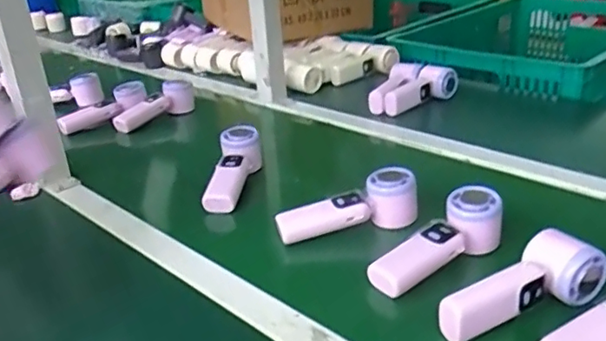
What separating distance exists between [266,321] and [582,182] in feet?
1.557

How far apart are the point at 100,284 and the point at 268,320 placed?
0.959 ft

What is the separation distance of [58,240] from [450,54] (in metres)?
0.881

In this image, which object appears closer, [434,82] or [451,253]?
[451,253]

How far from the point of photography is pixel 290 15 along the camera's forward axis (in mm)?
1316

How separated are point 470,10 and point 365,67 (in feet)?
1.617

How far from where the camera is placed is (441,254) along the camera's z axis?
586 mm

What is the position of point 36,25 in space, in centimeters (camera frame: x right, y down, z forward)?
(-88.8, -48.2, 193.1)

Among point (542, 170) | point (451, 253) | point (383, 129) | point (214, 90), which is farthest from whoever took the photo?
point (214, 90)

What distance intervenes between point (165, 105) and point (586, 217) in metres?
0.729

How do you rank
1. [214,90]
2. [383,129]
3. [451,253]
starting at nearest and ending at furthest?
1. [451,253]
2. [383,129]
3. [214,90]

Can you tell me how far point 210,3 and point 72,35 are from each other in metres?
0.665

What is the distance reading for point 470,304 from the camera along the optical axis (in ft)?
1.612

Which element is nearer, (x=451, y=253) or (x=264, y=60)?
(x=451, y=253)

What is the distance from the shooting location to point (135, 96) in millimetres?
1109

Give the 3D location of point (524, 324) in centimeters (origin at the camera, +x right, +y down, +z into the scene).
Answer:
(20.0, 13.8, 52.2)

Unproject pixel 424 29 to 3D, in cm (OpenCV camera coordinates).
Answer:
(30.3, -35.2, 144.5)

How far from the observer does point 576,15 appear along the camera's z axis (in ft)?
5.910

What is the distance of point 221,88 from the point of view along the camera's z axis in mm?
1231

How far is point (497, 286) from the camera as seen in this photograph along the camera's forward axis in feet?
1.656

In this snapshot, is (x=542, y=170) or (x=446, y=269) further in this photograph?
(x=542, y=170)

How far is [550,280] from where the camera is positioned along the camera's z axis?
52.4 centimetres

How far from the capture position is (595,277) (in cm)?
54.0
